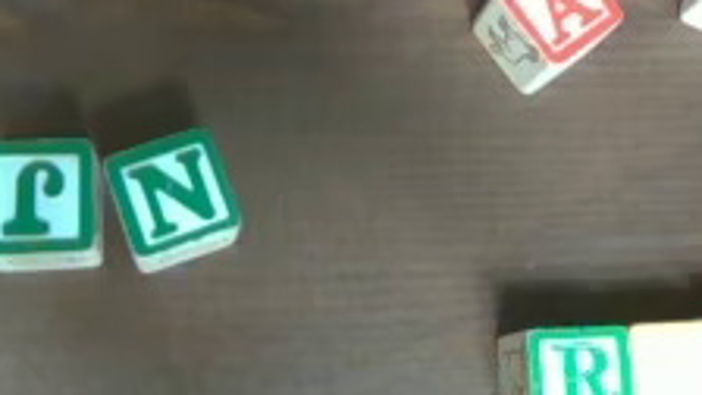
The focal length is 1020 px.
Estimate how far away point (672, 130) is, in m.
0.335
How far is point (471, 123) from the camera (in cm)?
32.2
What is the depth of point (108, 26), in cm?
30.6
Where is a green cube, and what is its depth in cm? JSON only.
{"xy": [170, 177], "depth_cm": 26.9}
